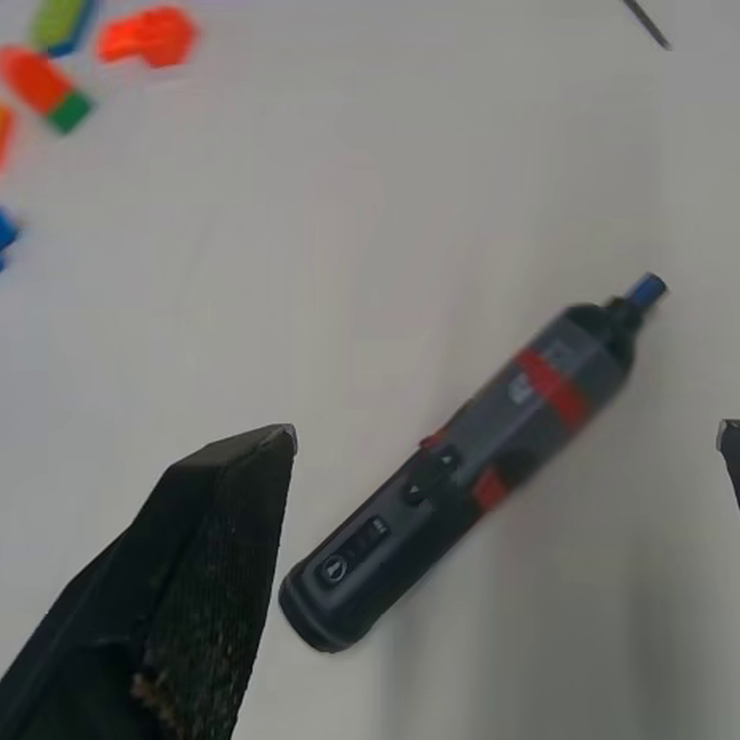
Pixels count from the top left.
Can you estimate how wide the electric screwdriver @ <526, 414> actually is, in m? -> 0.032 metres
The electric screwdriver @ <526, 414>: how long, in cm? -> 17.4 centimetres
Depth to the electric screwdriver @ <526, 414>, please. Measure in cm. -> 21.2 centimetres
